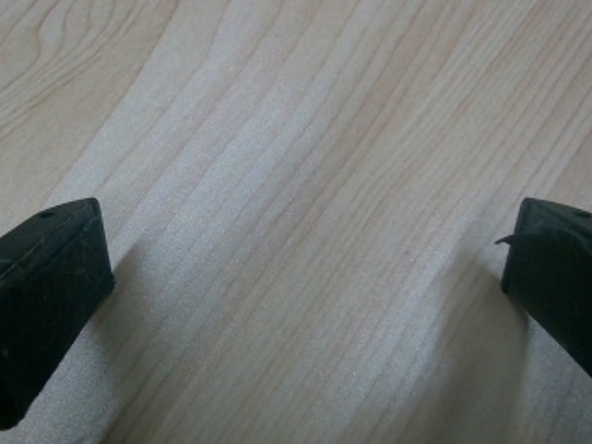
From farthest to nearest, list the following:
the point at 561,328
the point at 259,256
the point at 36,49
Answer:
the point at 36,49 > the point at 259,256 > the point at 561,328

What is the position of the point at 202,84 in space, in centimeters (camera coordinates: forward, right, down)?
(11.6, -2.7, -4.0)

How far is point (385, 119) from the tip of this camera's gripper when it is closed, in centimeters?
3.7

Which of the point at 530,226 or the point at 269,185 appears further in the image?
the point at 269,185

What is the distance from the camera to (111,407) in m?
0.083

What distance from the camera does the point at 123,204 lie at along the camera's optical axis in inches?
3.97

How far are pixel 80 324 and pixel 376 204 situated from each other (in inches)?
2.83

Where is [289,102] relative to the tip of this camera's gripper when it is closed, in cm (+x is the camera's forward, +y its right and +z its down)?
(0.3, -0.7, -3.6)

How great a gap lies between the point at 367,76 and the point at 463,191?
4.4 centimetres

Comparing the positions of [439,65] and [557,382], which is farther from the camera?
[439,65]

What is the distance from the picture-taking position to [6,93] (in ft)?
0.369

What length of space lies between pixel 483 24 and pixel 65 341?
5.70 inches

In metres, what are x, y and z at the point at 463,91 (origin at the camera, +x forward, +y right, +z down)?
(0.119, 0.049, -0.038)

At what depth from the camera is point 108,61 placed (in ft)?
0.388

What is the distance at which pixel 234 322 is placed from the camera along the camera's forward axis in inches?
3.58

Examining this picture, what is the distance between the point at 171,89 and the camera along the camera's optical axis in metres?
0.115

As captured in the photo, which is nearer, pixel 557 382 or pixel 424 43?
pixel 557 382

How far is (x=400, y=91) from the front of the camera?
11.8 cm

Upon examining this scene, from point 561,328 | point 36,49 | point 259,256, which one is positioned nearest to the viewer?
point 561,328

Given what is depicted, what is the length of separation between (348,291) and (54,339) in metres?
0.061

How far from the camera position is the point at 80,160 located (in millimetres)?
105

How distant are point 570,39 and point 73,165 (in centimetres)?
15.4

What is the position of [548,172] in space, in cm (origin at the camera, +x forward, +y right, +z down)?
(11.0, 6.8, -1.3)

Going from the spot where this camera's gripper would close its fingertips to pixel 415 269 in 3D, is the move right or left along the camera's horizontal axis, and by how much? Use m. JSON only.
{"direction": "right", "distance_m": 0.023}

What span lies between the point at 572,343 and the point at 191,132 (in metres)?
0.098

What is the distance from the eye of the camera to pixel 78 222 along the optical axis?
73 mm

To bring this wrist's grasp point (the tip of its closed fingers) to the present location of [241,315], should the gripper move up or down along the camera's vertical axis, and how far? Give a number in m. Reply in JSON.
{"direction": "down", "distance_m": 0.019}
